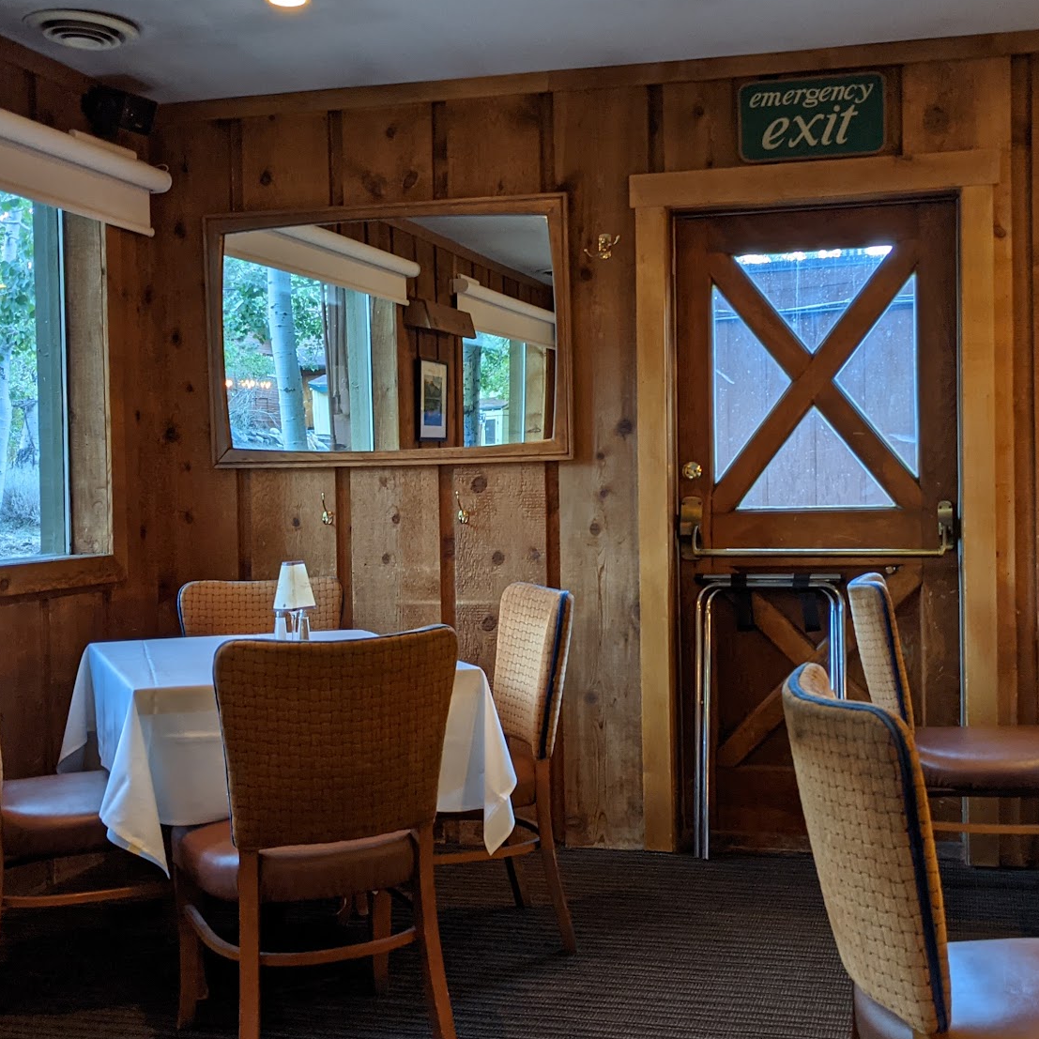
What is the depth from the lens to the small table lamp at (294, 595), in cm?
353.1
